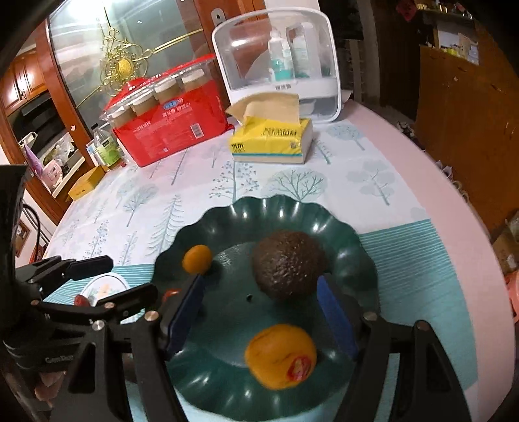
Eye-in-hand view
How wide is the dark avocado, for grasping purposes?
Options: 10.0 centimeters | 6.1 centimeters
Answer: 6.1 centimeters
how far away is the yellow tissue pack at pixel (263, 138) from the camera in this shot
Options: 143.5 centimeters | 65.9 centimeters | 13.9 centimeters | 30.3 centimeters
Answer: 30.3 centimeters
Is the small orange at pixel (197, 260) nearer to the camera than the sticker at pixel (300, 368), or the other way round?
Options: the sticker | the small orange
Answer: the sticker
